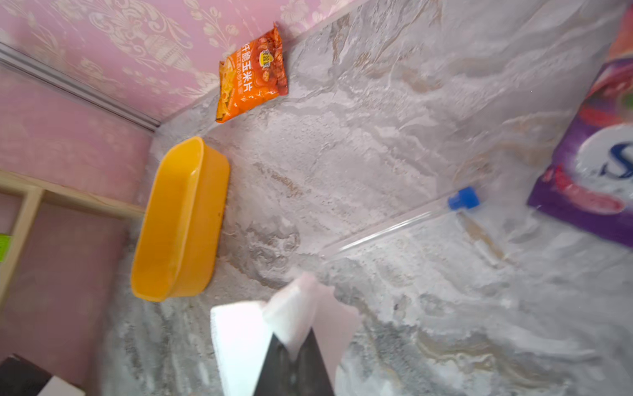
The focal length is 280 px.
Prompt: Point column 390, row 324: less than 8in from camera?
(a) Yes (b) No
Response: b

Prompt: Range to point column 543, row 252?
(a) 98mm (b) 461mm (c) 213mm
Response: c

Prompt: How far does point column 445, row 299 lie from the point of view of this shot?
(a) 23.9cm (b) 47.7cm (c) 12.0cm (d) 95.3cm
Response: a

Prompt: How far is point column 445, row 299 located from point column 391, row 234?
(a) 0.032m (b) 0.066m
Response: b

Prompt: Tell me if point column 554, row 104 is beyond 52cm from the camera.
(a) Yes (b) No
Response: b

